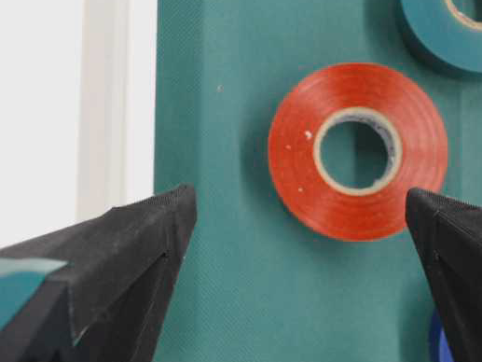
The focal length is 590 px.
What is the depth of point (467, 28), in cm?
25.2
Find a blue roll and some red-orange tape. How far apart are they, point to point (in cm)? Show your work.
Blue roll: at (457, 44), depth ≈ 25.1 cm
Red-orange tape: at (369, 93), depth ≈ 24.7 cm
Gap across the image ≈ 4.3 cm
Depth gap = 25.1 − 24.7 = 0.4 cm
Distance = √(gap across the image² + depth gap²) = √(4.3² + 0.4²) = 4.3 cm
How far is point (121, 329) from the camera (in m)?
0.13
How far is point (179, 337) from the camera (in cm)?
25.2
